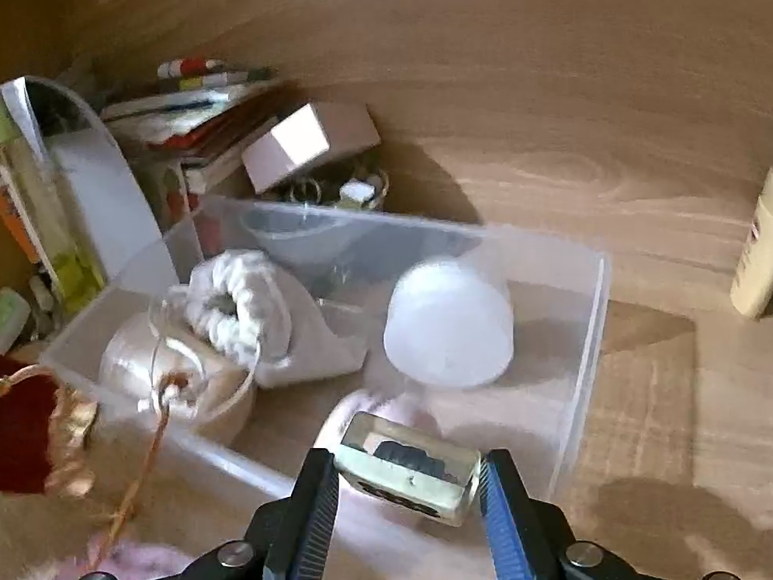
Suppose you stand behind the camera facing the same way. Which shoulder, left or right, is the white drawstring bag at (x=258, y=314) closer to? Left.
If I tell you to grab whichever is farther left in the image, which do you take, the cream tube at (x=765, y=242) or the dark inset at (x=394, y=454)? The dark inset.
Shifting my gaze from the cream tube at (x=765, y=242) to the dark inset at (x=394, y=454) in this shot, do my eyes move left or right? Left.
